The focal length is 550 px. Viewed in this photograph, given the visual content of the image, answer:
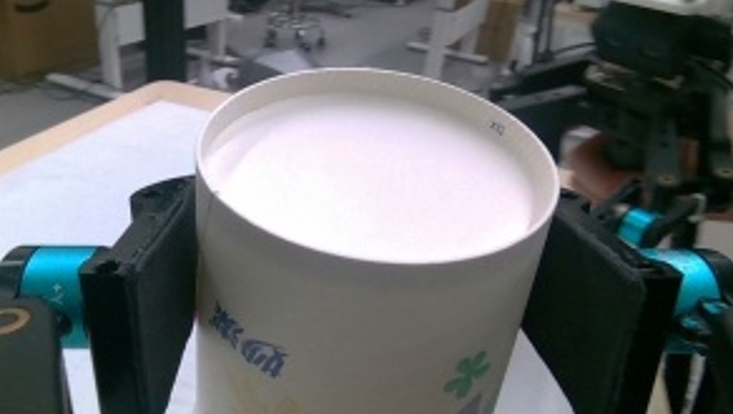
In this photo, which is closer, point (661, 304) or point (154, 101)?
point (661, 304)

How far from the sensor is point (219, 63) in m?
2.607

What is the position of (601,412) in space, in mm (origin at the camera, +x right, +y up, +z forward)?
(34, -30, 83)

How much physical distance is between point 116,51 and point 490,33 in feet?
7.436

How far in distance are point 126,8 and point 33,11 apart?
502 millimetres

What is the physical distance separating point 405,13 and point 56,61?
2.935 meters

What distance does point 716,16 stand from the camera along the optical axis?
24.9 centimetres

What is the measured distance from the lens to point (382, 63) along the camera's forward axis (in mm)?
3133

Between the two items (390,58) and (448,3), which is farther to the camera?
(390,58)

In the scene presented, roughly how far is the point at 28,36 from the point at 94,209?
2299mm

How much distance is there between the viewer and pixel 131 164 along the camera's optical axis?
0.483 meters

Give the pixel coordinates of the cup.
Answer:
(362, 312)

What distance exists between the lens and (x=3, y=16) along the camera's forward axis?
209.8cm

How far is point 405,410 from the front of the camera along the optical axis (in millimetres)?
83

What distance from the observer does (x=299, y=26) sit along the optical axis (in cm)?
338.3

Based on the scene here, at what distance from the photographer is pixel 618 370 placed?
8.0cm

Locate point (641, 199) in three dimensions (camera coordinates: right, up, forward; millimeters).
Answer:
(122, 3, 259)

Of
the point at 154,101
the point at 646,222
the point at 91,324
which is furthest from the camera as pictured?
the point at 154,101
